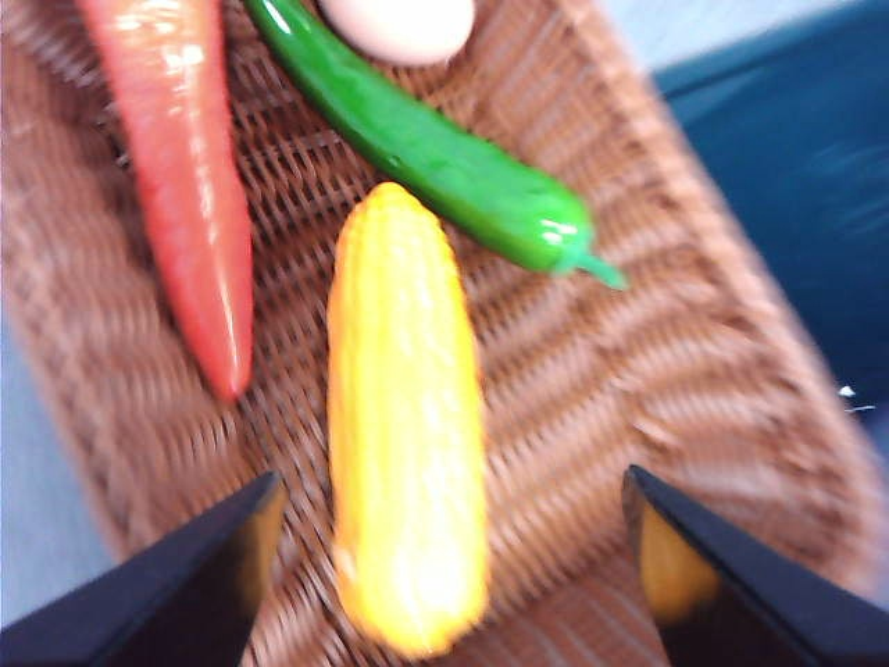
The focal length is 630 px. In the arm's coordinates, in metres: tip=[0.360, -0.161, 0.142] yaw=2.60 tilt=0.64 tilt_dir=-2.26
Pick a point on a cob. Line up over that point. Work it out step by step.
Cob: pixel (445, 557)
Going straight down, the gripper lands at: (438, 494)
Gap right in the image ≈ 0.002 m
Gap up in the image ≈ -0.017 m
Image right, in the arm's axes = (cos(yaw), sin(yaw)) = (cos(2.60), sin(2.60)) = (-0.857, 0.516)
Image up, in the arm's axes = (-sin(yaw), cos(yaw)) = (-0.516, -0.857)
Move = gap right × image right + gap up × image up = 0.002 × (-0.857, 0.516) + (-0.017) × (-0.516, -0.857) = (0.007, 0.016) m
Goal = tip + move = (0.360, -0.161) + (0.007, 0.016) = (0.367, -0.145) m
Distance to move = √(0.007² + 0.016²) = 0.017 m
Lined up to begin with (within 0.02 m)? 0.017 < 0.02, so yes
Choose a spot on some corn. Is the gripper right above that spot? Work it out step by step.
Corn: pixel (404, 432)
Going straight down, the gripper lands at: (438, 494)
Gap right in the image ≈ -0.009 m
Gap up in the image ≈ 0.017 m
Image right, in the arm's axes = (cos(yaw), sin(yaw)) = (cos(2.60), sin(2.60)) = (-0.857, 0.516)
Image up, in the arm's axes = (-sin(yaw), cos(yaw)) = (-0.516, -0.857)
Move = gap right × image right + gap up × image up = -0.009 × (-0.857, 0.516) + 0.017 × (-0.516, -0.857) = (-0.001, -0.019) m
Goal = tip + move = (0.360, -0.161) + (-0.001, -0.019) = (0.359, -0.180) m
Distance to move = √((-0.001)² + (-0.019)²) = 0.019 m
Lined up (within 0.02 m)? 0.019 < 0.02, so yes
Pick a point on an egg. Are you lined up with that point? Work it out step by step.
Egg: pixel (400, 21)
Going straight down, the gripper lands at: (438, 494)
Gap right in the image ≈ -0.013 m
Gap up in the image ≈ 0.166 m
Image right, in the arm's axes = (cos(yaw), sin(yaw)) = (cos(2.60), sin(2.60)) = (-0.857, 0.516)
Image up, in the arm's axes = (-sin(yaw), cos(yaw)) = (-0.516, -0.857)
Move = gap right × image right + gap up × image up = -0.013 × (-0.857, 0.516) + 0.166 × (-0.516, -0.857) = (-0.075, -0.149) m
Goal = tip + move = (0.360, -0.161) + (-0.075, -0.149) = (0.285, -0.310) m
Distance to move = √((-0.075)² + (-0.149)²) = 0.167 m
Lined up (within 0.02 m)? 0.167 ≥ 0.02, so no
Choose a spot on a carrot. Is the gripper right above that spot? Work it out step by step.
Carrot: pixel (188, 195)
Going straight down, the gripper lands at: (438, 494)
Gap right in the image ≈ -0.078 m
Gap up in the image ≈ 0.092 m
Image right, in the arm's axes = (cos(yaw), sin(yaw)) = (cos(2.60), sin(2.60)) = (-0.857, 0.516)
Image up, in the arm's axes = (-sin(yaw), cos(yaw)) = (-0.516, -0.857)
Move = gap right × image right + gap up × image up = -0.078 × (-0.857, 0.516) + 0.092 × (-0.516, -0.857) = (0.019, -0.119) m
Goal = tip + move = (0.360, -0.161) + (0.019, -0.119) = (0.379, -0.280) m
Distance to move = √(0.019² + (-0.119)²) = 0.121 m
Lined up (within 0.02 m)? 0.121 ≥ 0.02, so no
